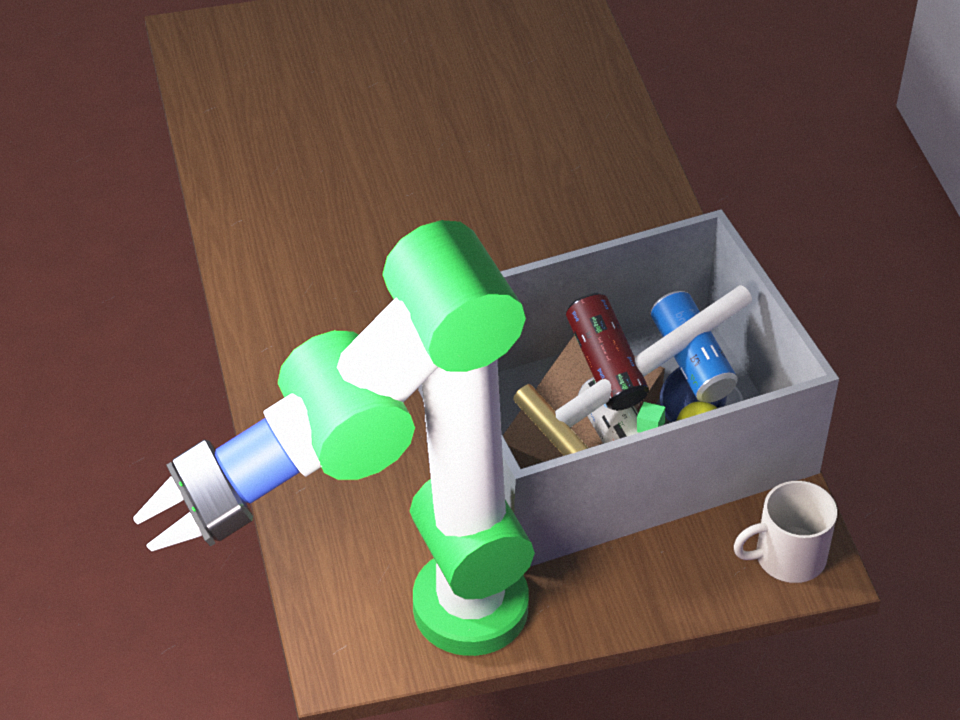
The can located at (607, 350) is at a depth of 243 cm.
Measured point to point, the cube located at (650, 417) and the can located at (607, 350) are 9 cm apart.
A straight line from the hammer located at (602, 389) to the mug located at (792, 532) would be 29 cm long.
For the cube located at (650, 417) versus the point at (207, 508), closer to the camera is the point at (207, 508).
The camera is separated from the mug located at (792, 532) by 246 cm.
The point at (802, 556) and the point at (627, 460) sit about 23 cm from each other.
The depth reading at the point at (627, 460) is 236 cm.
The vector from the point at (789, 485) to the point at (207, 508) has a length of 73 cm.
